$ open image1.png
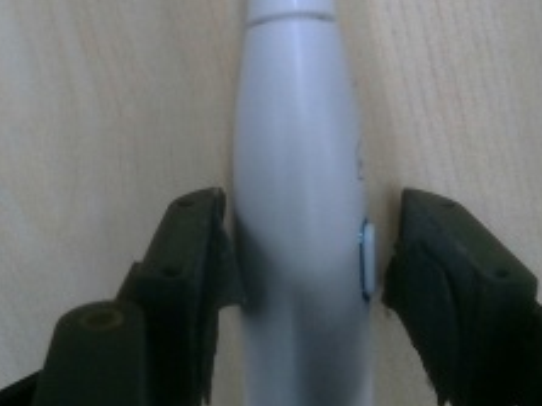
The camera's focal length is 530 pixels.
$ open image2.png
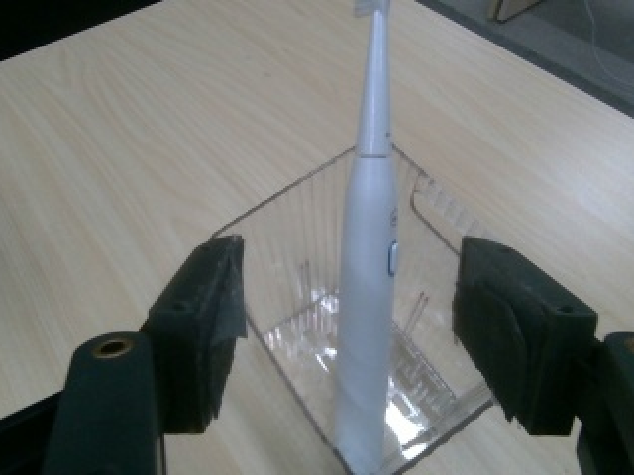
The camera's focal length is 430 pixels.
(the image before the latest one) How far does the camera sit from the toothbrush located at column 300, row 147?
0.084 m
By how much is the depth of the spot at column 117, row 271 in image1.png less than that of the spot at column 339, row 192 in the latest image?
0.084 m
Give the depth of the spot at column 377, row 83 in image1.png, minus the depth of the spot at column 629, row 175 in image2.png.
-0.224 m
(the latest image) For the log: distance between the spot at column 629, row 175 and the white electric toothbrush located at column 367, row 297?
0.277 m
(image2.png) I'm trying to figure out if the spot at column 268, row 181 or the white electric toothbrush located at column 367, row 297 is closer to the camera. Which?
The white electric toothbrush located at column 367, row 297
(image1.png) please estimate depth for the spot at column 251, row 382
0.094 m
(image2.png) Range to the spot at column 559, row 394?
0.072 m
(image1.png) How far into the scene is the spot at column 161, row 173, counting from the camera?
0.113 m
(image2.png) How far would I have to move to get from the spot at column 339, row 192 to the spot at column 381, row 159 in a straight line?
0.032 m
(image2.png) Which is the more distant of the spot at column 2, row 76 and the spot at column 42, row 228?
The spot at column 2, row 76
